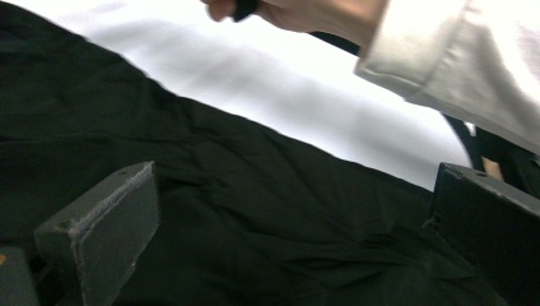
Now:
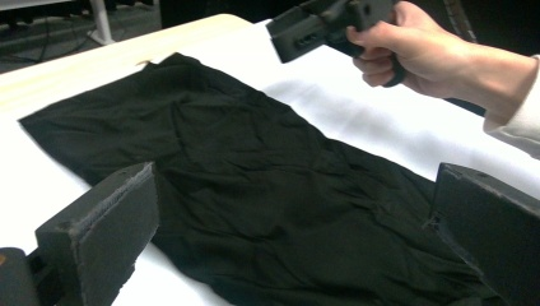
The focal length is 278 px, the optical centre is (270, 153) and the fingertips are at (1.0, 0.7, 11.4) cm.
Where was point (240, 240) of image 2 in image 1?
out of view
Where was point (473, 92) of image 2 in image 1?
[331, 20]
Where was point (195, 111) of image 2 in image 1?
out of view
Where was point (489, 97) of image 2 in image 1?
[349, 25]
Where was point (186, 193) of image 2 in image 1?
out of view
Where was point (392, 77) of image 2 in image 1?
[234, 6]
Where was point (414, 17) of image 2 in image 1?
out of view
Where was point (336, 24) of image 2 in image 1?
out of view
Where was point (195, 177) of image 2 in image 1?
out of view
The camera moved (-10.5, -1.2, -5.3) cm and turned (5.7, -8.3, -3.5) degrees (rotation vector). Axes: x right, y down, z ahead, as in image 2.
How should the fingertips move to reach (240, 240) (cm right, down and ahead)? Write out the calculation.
In image 1: out of view, so can't triangulate
Estimated depth ≈ 19.6 cm
Right of the camera = (x - centre x) · depth / focal length = (240 - 270) · 19.6 / 278 = -2.1 cm
Down from the camera = (y - centre y) · depth / focal length = (240 - 153) · 19.6 / 278 = 6.1 cm
From the fingertips = (right, down, depth) - fingertips = (-2.1, 6.1, 19.6) - (1.0, 0.7, 11.4) = (-3.1, 5.4, 8.2) cm
Between the fingers? no
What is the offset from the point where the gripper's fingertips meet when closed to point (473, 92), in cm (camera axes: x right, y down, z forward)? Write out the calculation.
In image 1: (331, 20)
Lens distortion: small
Without the rotation = (331, 20) rotated by (-5.7, 8.3, 3.5) degrees = (379, 53)
Shift in x = 379 - 473 = -94 px
Pixels from centre = 379 - 270 = 109 px
Depth = (focal length · move right - pixels from centre · move ahead) / shift = (278 · (-10.5) - 109 · (-5.3)) / (-94) = (-2919 - (-577.7)) / (-94) = -2341.3 / (-94) = 24.9 cm
Right of the camera ≈ 18.4 cm
Down from the camera ≈ -5.5 cm
From the fingertips = (right, down, depth) - fingertips = (18.4, -5.5, 24.9) - (1.0, 0.7, 11.4) = (17.4, -6.2, 13.5) cm
Between the fingers? no
